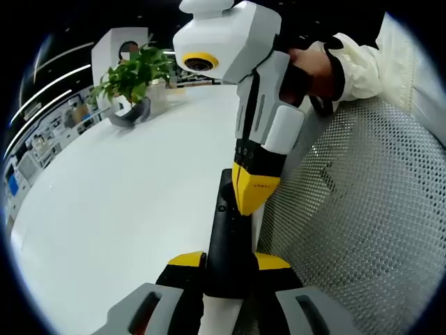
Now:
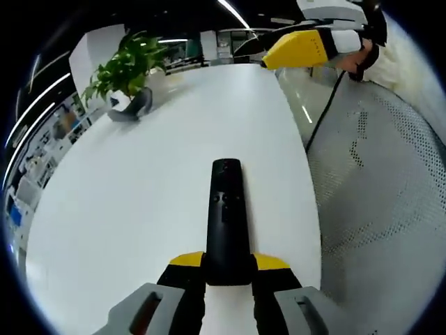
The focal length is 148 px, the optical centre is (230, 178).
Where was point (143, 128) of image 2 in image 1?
[135, 135]
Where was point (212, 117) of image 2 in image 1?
[193, 133]
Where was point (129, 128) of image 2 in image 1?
[125, 132]
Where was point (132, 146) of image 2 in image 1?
[119, 149]
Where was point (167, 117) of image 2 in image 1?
[157, 128]
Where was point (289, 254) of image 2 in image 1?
hidden
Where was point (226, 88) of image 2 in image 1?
[220, 107]
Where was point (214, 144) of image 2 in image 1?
[182, 158]
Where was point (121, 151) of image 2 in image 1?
[110, 152]
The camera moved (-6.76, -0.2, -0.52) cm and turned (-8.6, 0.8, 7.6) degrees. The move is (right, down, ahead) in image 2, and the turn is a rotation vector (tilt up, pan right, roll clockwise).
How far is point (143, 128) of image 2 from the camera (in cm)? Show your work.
Same point in image 1: (135, 135)
Lens distortion: too large to triangulate
Depth by eye ≈ 33.8 cm
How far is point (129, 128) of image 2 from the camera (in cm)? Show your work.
Same point in image 1: (125, 132)
Lens distortion: too large to triangulate
Depth by eye ≈ 36.5 cm
